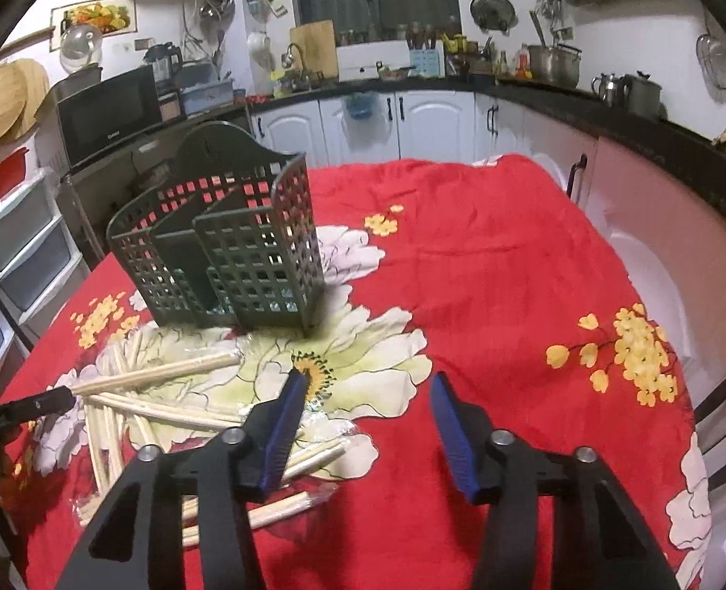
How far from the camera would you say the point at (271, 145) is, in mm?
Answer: 1564 mm
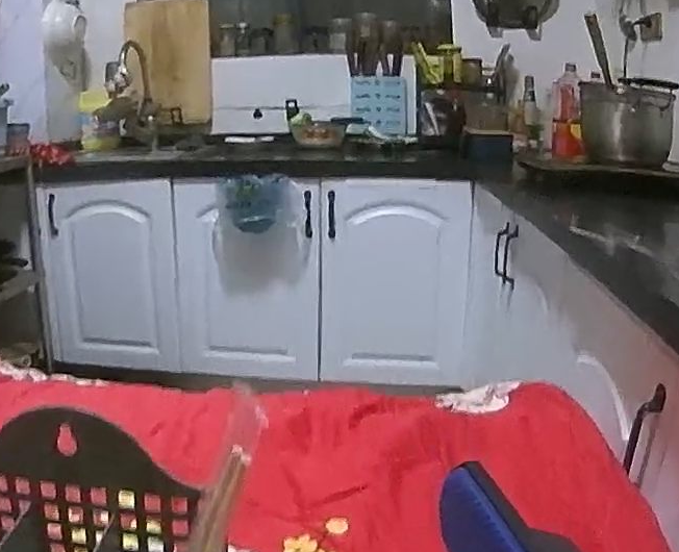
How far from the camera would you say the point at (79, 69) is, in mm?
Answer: 2102 mm
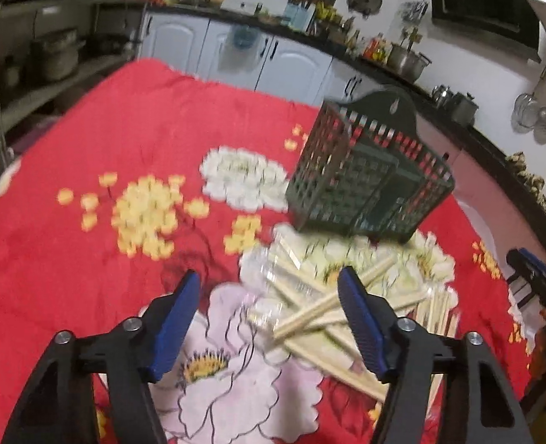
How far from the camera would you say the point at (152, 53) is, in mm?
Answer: 1217 mm
